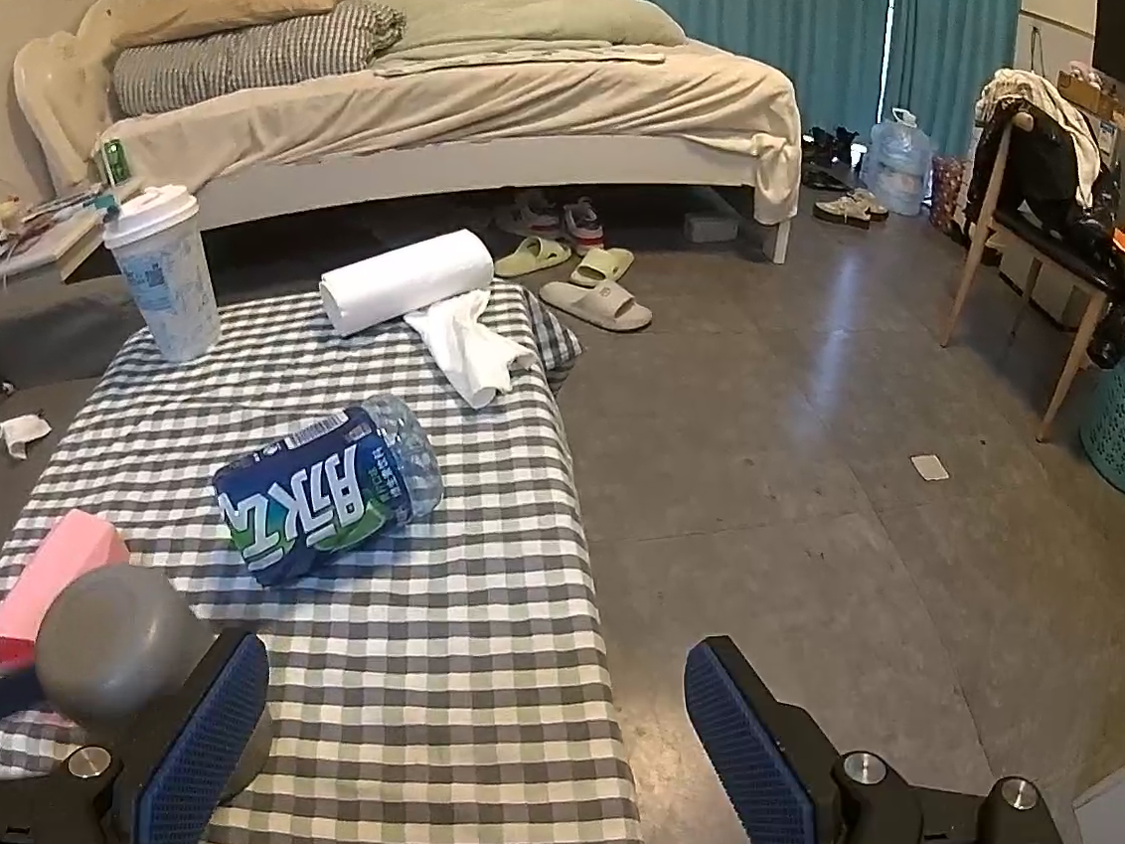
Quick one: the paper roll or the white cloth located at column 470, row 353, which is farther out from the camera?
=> The paper roll.
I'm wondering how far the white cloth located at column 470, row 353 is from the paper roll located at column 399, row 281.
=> 116 mm.
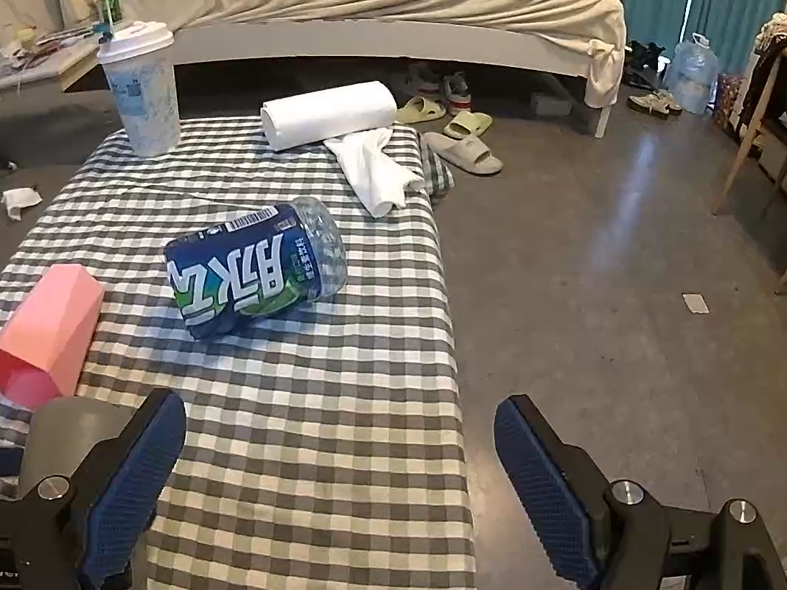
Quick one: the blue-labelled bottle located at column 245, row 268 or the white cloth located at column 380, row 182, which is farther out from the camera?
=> The white cloth.
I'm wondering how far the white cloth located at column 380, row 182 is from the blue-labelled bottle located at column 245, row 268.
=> 167 mm.
